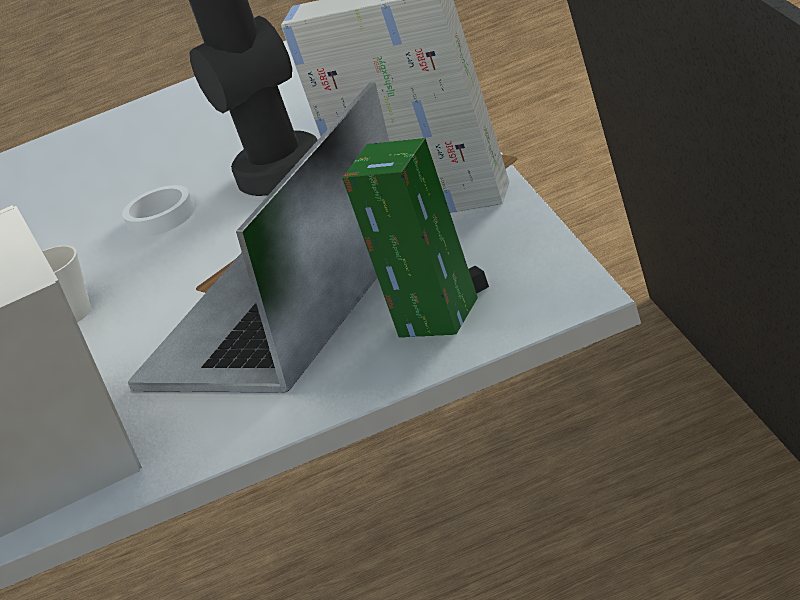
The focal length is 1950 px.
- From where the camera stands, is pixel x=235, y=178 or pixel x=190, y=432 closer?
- pixel x=190, y=432
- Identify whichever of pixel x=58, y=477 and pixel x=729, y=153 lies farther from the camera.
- pixel x=729, y=153
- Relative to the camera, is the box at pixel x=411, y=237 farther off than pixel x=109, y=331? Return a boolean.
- false
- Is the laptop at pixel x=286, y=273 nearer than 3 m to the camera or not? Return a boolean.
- true
